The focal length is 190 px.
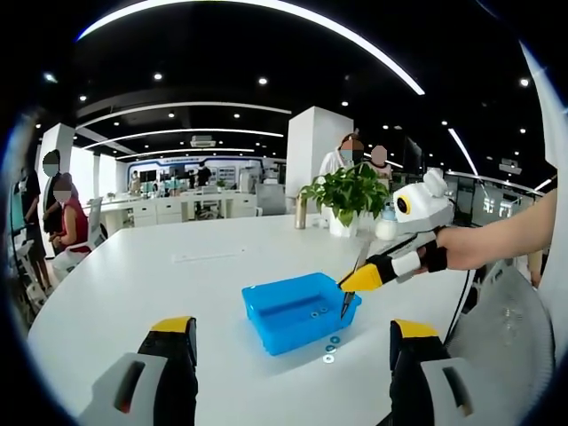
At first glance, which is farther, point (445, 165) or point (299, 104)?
point (445, 165)

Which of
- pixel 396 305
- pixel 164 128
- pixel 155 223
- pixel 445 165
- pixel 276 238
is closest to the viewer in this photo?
pixel 396 305

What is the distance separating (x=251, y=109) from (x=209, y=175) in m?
2.17

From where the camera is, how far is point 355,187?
0.71 meters

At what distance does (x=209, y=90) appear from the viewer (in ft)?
7.29

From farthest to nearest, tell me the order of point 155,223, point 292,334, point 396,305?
point 155,223
point 396,305
point 292,334

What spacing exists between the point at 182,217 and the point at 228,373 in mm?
2579

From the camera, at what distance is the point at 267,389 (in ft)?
0.54

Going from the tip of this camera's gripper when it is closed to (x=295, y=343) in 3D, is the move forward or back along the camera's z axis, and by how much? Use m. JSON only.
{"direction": "forward", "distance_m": 0.119}

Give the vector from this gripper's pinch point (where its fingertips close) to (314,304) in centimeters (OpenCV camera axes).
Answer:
(3.2, 8.7, 23.2)

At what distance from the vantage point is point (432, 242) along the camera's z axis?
18.2 centimetres

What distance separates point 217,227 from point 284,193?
1.98 m

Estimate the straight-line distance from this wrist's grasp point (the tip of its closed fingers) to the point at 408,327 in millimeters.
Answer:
69

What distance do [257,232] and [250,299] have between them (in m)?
0.56

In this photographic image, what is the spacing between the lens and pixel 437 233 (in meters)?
0.18

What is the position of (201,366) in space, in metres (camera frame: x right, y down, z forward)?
(-0.128, 0.184, 0.181)

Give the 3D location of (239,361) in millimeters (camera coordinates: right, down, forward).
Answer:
(-79, 181, 204)

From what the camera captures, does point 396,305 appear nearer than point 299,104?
Yes

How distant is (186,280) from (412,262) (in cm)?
46.3

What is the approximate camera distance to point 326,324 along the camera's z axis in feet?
0.84

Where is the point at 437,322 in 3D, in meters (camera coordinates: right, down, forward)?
(0.281, 0.183, 0.262)

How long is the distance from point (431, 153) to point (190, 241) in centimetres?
561.5

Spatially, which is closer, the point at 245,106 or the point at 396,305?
the point at 396,305

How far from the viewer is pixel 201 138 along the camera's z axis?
13.856 feet

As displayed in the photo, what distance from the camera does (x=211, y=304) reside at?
0.32 m

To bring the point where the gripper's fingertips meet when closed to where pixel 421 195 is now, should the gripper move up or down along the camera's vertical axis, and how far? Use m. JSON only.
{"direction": "up", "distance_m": 0.103}

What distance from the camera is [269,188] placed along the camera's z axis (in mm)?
2669
